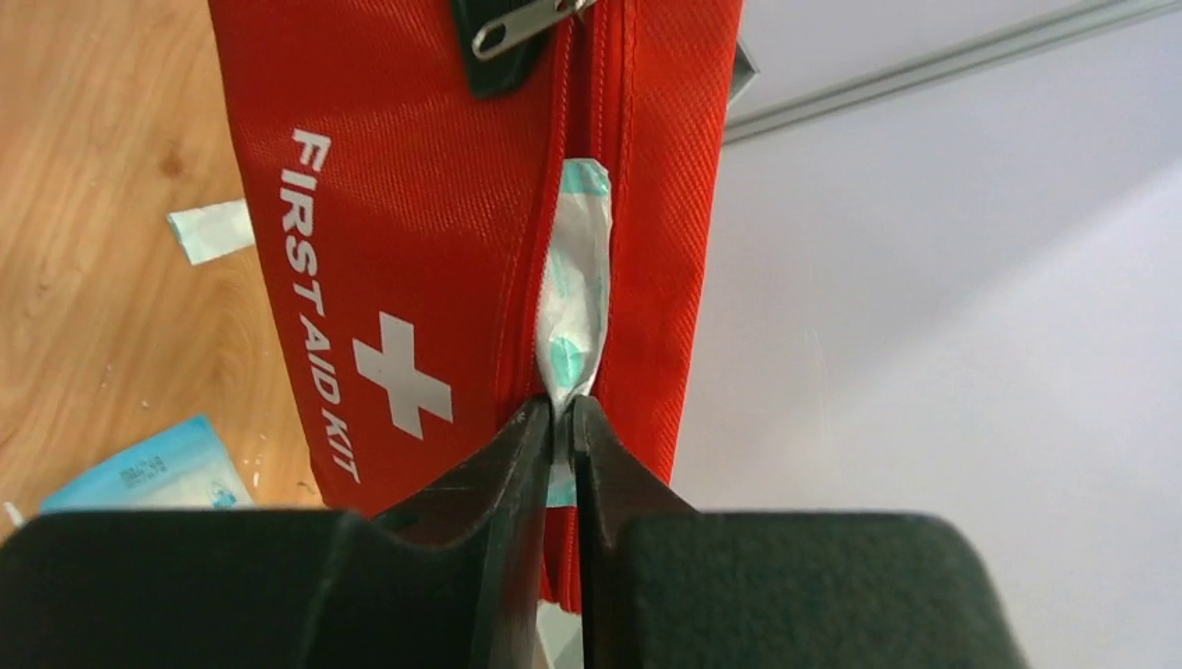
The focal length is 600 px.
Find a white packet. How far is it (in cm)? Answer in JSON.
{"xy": [576, 279], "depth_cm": 13.2}
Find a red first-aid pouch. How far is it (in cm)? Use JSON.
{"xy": [400, 170], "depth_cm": 14.5}
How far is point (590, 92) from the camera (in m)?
0.118
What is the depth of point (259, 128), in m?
0.161
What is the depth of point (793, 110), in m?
0.844
